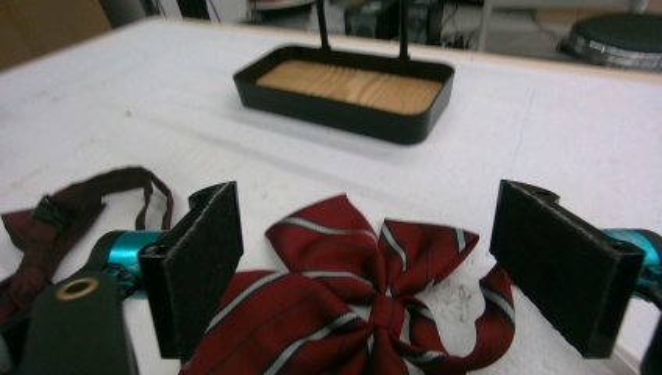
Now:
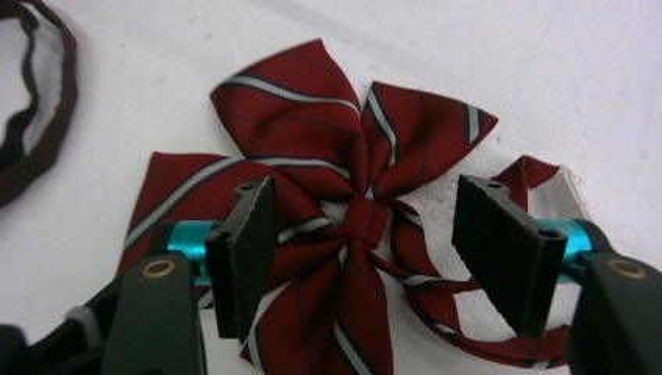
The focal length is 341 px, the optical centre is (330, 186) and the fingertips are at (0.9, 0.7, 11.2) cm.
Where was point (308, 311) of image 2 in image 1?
out of view
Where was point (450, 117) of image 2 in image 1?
[443, 238]
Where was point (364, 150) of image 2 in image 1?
[382, 263]
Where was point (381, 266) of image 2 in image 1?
[403, 349]
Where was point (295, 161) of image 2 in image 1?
[330, 273]
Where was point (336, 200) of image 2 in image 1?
[362, 302]
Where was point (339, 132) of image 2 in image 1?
[361, 251]
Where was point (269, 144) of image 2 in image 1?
[309, 262]
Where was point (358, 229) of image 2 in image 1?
[381, 318]
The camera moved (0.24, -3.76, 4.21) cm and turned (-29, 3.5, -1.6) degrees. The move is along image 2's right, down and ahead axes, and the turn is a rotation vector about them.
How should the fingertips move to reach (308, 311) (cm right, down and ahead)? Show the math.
Same point in image 1: out of view, so can't triangulate
Depth: about 12.4 cm
Right of the camera = (x - centre x) * depth / focal length = (308 - 330) * 12.4 / 341 = -0.8 cm
Down from the camera = (y - centre y) * depth / focal length = (311 - 186) * 12.4 / 341 = 4.5 cm
Offset = (right, down, depth) - fingertips = (-0.8, 4.5, 12.4) - (0.9, 0.7, 11.2) = (-1.7, 3.8, 1.2) cm
If I closed now, would that point be between the fingertips? no
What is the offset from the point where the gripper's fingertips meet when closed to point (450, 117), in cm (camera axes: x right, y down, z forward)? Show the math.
Same point in image 1: (443, 238)
Lens distortion: small
Without the rotation = (443, 238) rotated by (29, -3.5, 1.6) degrees = (426, 63)
Parallax in y = 63 - 117 = -54 px
Pixels from centre = 63 - 186 = -123 px
Depth = (focal length * move down - pixels from centre * move ahead) / parallax = (341 * (-3.76) - (-123) * 4.21) / (-54) = (-1282.16 - (-517.83)) / (-54) = -764.33 / (-54) = 14.2 cm
Right of the camera = (x - centre x) * depth / focal length = (450 - 330) * 14.2 / 341 = 5.0 cm
Down from the camera = (y - centre y) * depth / focal length = (117 - 186) * 14.2 / 341 = -2.9 cm
Offset = (right, down, depth) - fingertips = (5.0, -2.9, 14.2) - (0.9, 0.7, 11.2) = (4.1, -3.6, 3.0) cm
If I closed now, would that point be between the fingertips? no
